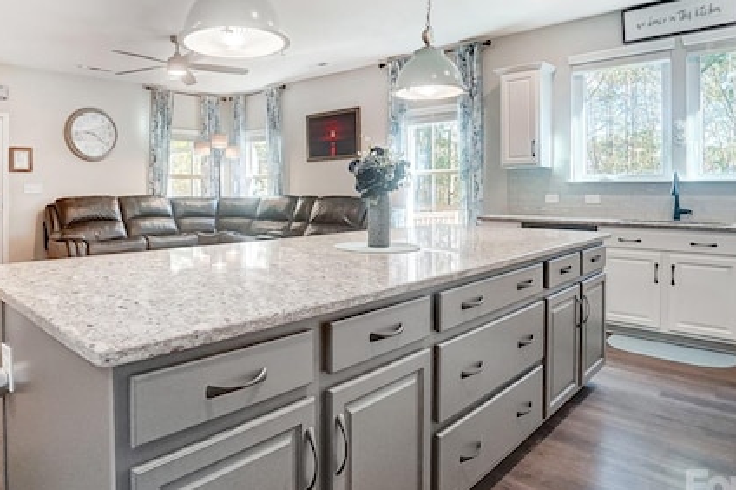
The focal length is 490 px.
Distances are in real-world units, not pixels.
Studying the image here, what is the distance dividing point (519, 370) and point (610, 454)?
2.08 feet

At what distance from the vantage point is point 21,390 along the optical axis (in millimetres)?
1266

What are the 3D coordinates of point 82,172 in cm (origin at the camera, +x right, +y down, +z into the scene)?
(-402, -101, 644)

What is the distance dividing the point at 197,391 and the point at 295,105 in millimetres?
6794

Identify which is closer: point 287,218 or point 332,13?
point 332,13

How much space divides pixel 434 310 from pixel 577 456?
49.8 inches

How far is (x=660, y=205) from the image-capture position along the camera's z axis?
4568 millimetres

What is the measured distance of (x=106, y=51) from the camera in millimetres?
5213

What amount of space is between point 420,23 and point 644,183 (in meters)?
2.48

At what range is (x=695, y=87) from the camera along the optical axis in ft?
14.3

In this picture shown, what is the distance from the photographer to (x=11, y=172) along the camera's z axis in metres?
5.75

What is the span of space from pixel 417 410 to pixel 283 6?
370 centimetres

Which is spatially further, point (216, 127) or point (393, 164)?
point (216, 127)

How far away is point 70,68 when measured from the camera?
19.3 ft

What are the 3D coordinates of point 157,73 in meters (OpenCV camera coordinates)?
(-2.88, -2.33, 6.25)

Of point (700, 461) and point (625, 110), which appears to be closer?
point (700, 461)

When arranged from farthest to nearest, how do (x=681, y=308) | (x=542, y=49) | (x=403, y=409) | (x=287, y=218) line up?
(x=287, y=218) > (x=542, y=49) > (x=681, y=308) > (x=403, y=409)

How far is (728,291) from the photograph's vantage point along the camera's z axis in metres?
3.89

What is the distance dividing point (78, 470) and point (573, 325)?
244 centimetres

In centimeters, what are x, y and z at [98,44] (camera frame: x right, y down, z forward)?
(-298, -221, 496)

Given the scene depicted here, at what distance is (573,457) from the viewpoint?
7.99 ft

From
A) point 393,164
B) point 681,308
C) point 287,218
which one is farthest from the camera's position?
point 287,218

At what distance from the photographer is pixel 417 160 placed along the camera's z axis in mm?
6252
